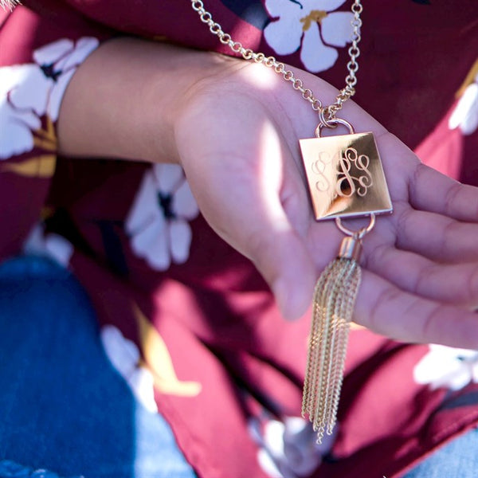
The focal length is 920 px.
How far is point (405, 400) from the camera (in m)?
0.371
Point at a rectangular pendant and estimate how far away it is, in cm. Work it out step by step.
Pixel: (345, 176)
Edges: (312, 138), (377, 213)
Size in the image = √((377 − 312)² + (213 − 138)²) = 99 px
True size ≈ 3.8 cm
Depth = focal length × true size ÷ size in the image = 920 × 3.8 ÷ 99 = 35.3 cm
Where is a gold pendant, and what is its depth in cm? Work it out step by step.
Pixel: (340, 281)
Edges: (319, 441), (350, 126)
Size in the image = √((350 − 319)² + (441 − 126)²) = 317 px
True size ≈ 11.7 cm
Depth = focal length × true size ÷ size in the image = 920 × 11.7 ÷ 317 = 34.0 cm
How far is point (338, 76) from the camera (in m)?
0.388
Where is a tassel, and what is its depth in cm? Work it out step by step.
Pixel: (331, 336)
Edges: (318, 441), (346, 237)
Size in the image = √((346 − 318)² + (441 − 237)²) = 206 px
True size ≈ 7.2 cm
Depth = focal length × true size ÷ size in the image = 920 × 7.2 ÷ 206 = 32.2 cm
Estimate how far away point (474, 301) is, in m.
0.296
